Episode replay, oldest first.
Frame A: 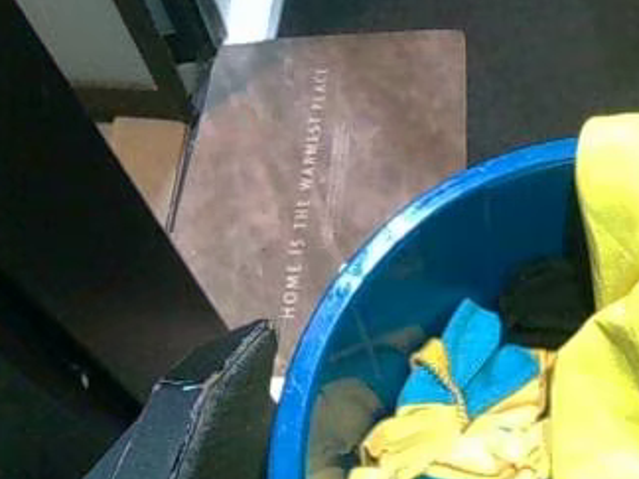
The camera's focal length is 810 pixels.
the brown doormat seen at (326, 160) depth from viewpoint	106.0cm
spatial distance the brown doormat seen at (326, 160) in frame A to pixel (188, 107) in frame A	22.2cm
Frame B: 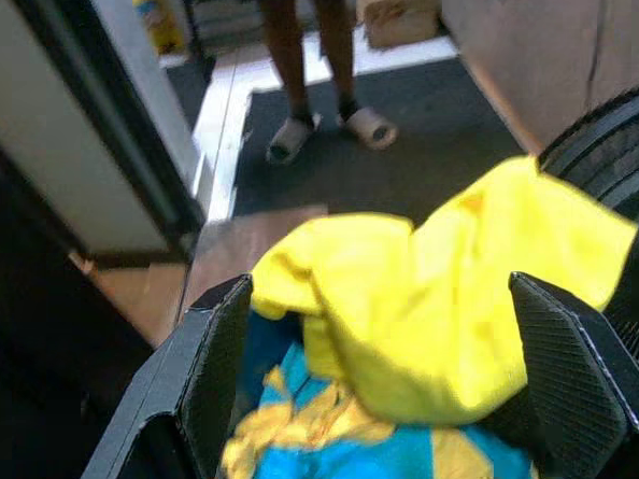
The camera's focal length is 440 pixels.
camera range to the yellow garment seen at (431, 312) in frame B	33.7cm
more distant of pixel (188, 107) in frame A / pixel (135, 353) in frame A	pixel (188, 107) in frame A
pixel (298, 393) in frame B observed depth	44.7cm
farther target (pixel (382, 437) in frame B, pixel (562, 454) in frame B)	pixel (382, 437) in frame B
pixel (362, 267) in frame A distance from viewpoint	35.9cm
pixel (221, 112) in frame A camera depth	114.3cm
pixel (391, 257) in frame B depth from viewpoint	36.8cm
